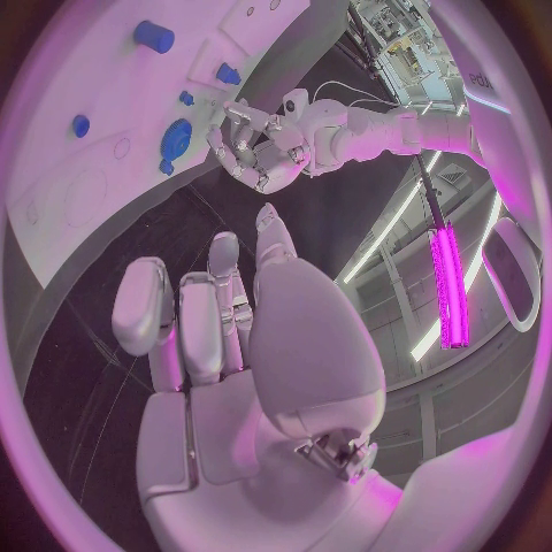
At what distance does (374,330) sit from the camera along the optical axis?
2.140 meters

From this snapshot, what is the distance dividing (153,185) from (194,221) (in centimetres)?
46.7

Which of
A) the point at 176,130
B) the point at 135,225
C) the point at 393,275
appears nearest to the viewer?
the point at 176,130

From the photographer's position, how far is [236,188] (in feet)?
2.481

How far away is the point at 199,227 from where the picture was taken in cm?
67.2

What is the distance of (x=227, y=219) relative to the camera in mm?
794

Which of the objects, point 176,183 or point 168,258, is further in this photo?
point 168,258

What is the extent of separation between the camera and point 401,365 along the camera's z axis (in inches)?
58.71

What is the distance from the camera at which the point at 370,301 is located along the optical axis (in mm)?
2420

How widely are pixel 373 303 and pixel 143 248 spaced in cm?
300.0

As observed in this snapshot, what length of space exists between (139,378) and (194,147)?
617 millimetres

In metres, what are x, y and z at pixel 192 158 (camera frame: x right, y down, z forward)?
(-0.174, -0.210, 0.285)

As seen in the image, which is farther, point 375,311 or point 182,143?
point 375,311

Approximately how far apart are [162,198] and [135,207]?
82 mm

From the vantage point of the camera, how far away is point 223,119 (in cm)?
27.5

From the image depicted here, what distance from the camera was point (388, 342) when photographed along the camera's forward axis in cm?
185.1

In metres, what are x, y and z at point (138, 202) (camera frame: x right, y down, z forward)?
(-0.234, -0.103, 0.207)

